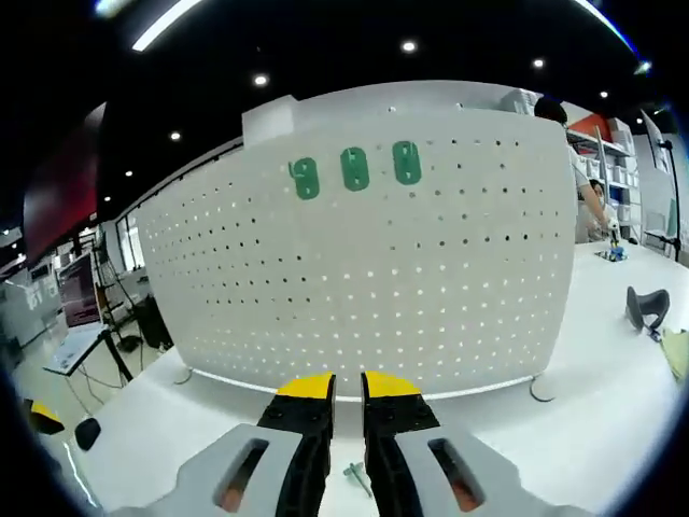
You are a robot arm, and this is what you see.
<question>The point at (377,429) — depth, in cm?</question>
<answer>Roughly 6.1 cm from the viewpoint.</answer>
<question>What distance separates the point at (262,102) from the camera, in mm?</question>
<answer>About 2384 mm.</answer>
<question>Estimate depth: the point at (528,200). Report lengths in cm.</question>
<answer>That's 18.2 cm.</answer>
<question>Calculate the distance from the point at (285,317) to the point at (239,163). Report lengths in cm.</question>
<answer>It's about 20.2 cm.</answer>
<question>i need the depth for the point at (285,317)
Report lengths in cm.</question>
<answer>28.1 cm, roughly.</answer>
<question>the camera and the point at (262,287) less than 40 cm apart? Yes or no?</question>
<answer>Yes</answer>
